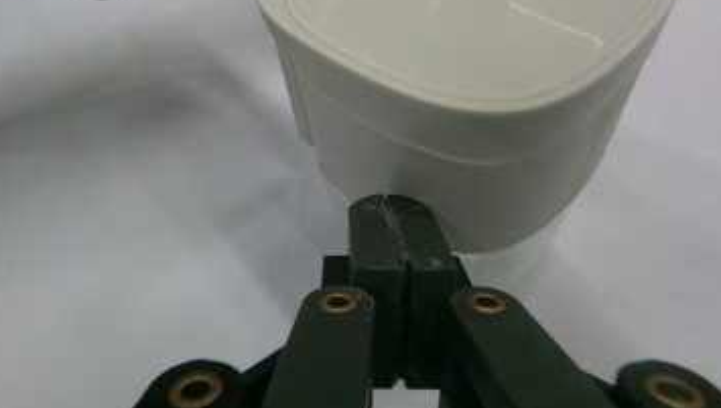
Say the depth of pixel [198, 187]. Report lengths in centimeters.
The depth is 22.6 cm.

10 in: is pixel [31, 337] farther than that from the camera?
no

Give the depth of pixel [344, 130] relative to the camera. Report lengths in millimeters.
Approximately 106 mm.

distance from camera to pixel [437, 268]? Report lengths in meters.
It's about 0.079 m away.

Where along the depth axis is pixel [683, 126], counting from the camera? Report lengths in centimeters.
About 20.8 cm from the camera.

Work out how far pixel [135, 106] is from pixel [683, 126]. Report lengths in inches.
~11.8 in

